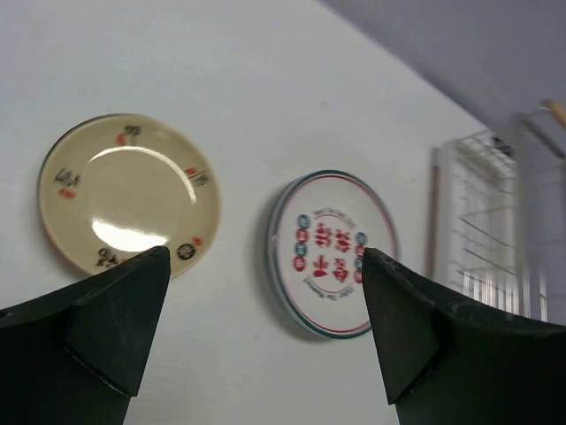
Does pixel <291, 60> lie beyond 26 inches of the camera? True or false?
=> False
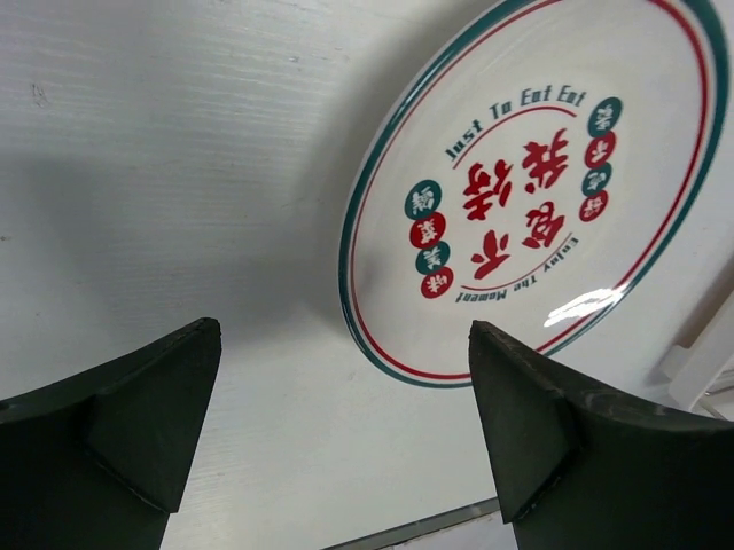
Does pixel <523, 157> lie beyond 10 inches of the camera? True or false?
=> False
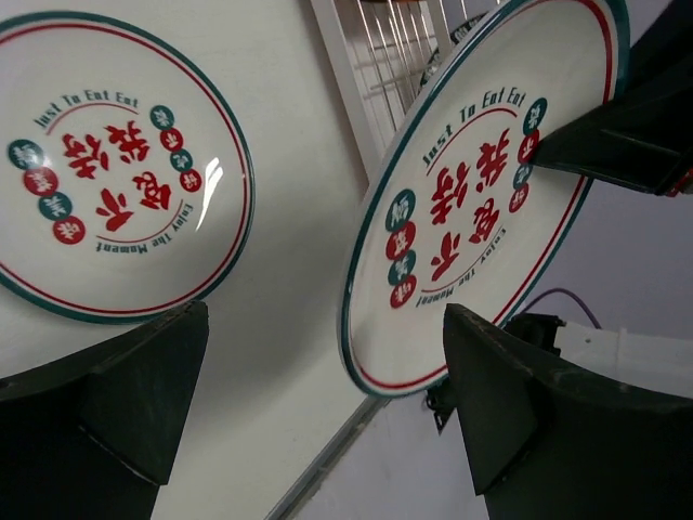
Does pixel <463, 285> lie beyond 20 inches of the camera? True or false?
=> False
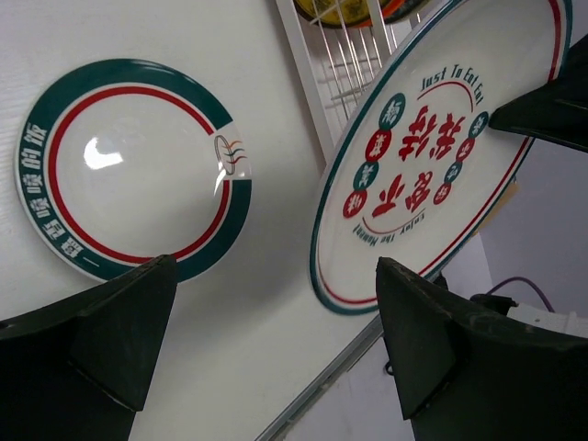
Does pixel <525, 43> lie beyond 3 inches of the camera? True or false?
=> True
